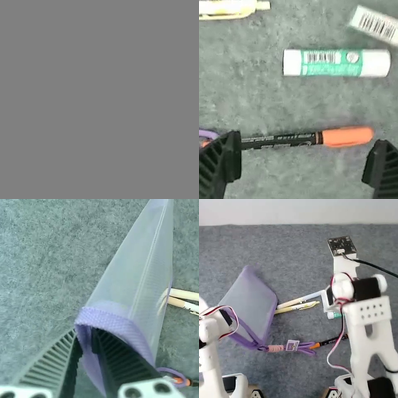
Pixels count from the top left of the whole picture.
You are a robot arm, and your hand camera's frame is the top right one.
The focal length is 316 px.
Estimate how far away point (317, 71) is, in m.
0.245
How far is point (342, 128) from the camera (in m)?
0.260
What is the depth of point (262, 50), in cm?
26.1
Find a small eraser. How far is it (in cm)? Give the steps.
Location: (387, 29)
Endpoints: (384, 41), (393, 18)
Size in the image = sqrt((393 - 384)^2 + (41 - 18)^2) = 25 px
Actual size: about 1.9 cm
Distance from the camera = focal length * actual size / size in the image = 316 * 1.9 / 25 = 24.0 cm
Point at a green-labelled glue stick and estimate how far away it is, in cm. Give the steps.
Location: (337, 61)
Endpoints: (283, 63), (390, 63)
Size in the image = 390 - 283 = 107 px
Actual size: about 8.3 cm
Distance from the camera = focal length * actual size / size in the image = 316 * 8.3 / 107 = 24.5 cm
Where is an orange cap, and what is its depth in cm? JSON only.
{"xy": [347, 136], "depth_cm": 25.7}
